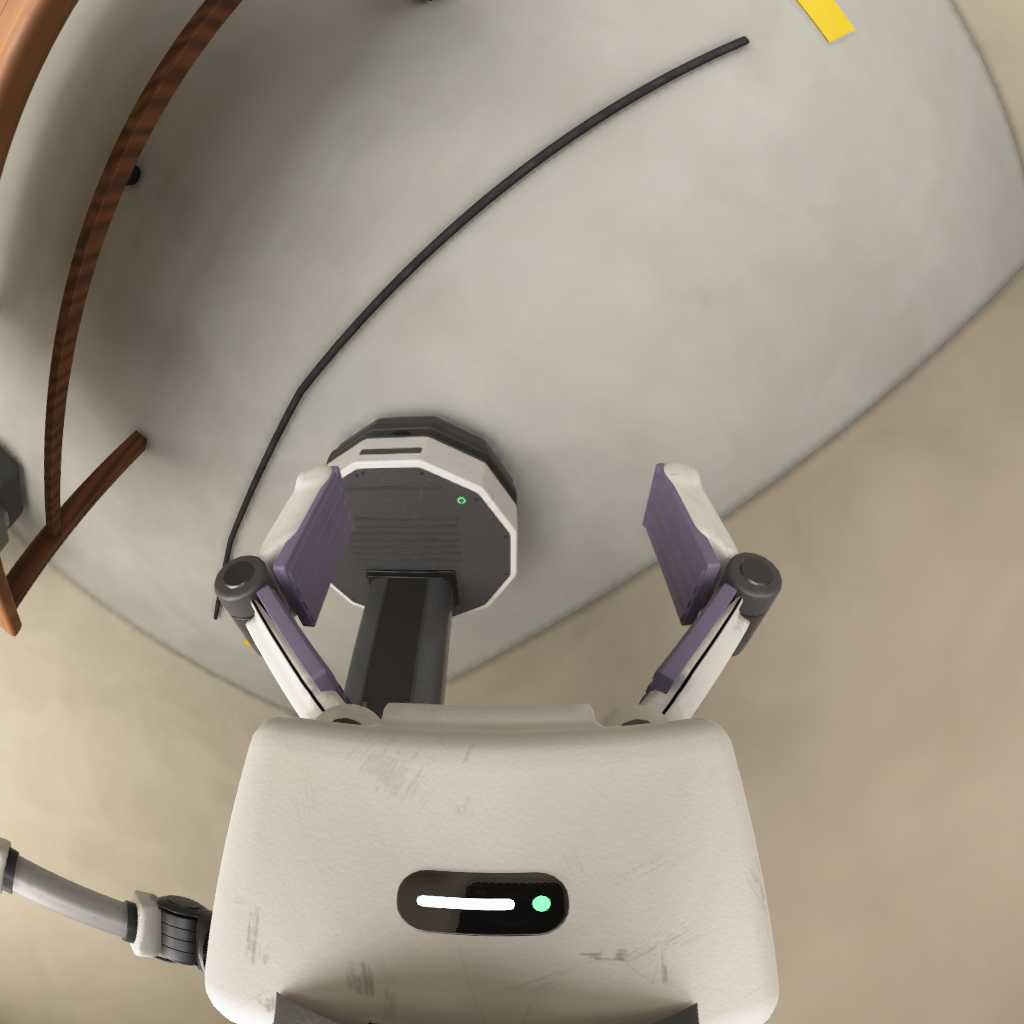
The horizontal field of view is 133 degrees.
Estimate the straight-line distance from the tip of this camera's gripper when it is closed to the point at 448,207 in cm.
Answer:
91.5

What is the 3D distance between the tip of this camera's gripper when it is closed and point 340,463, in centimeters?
90.1

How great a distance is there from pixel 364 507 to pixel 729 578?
95.7cm

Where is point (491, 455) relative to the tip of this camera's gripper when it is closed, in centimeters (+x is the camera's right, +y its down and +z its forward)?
(-4.6, -13.3, 94.1)

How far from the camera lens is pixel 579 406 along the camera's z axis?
109.1 cm

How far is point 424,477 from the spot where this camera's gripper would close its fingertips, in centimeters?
80.5

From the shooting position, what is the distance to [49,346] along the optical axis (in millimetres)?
817

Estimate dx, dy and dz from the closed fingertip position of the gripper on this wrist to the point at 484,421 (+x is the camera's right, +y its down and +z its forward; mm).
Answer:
(-66, -227, 980)

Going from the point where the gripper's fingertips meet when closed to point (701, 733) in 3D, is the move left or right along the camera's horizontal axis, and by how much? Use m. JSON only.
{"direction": "right", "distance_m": 0.031}

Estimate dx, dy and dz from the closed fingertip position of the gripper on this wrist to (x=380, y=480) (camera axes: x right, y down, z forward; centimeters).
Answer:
(-27.9, -6.2, 78.4)

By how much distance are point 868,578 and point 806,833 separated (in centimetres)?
63.1

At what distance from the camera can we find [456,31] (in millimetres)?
503

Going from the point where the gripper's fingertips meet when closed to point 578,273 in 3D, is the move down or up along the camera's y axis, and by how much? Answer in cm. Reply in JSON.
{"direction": "up", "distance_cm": 52.6}

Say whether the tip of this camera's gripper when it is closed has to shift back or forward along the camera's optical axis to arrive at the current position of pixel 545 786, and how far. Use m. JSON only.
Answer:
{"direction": "back", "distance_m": 0.090}

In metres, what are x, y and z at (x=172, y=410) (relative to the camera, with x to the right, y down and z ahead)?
(-1.034, -0.309, 1.037)

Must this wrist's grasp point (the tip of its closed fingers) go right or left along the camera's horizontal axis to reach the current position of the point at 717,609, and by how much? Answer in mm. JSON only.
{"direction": "right", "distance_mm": 48}

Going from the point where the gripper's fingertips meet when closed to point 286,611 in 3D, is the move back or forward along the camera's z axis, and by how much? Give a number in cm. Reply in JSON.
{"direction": "back", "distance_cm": 5.0}

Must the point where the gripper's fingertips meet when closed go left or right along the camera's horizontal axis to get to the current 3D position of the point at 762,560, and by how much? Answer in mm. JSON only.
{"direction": "right", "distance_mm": 65}

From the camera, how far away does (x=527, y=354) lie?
1.002 meters

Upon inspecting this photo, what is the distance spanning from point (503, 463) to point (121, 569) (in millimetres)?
1904
